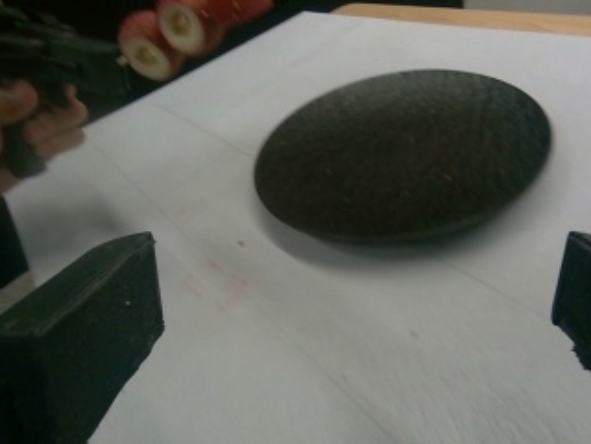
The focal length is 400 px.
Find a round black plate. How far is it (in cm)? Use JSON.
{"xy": [409, 154], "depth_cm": 29.6}
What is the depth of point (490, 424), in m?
0.166
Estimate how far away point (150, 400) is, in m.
0.212
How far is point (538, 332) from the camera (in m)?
0.188
